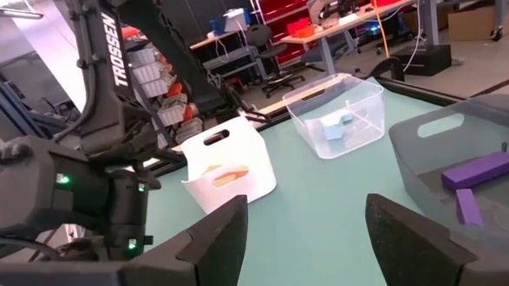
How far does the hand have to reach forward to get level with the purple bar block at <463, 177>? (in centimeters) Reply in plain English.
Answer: Along the gripper's pointing direction, the purple bar block at <463, 177> lies ahead of the fingertips by 18.8 centimeters.
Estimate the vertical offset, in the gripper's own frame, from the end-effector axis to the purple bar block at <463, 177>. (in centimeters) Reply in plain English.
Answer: In the tool frame, the vertical correction needed to align with the purple bar block at <463, 177> is 7.4 centimeters down.
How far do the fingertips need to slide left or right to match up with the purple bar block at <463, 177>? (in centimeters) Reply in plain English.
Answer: I need to move sideways to line up with the purple bar block at <463, 177>, and the move is 19.5 centimeters right.
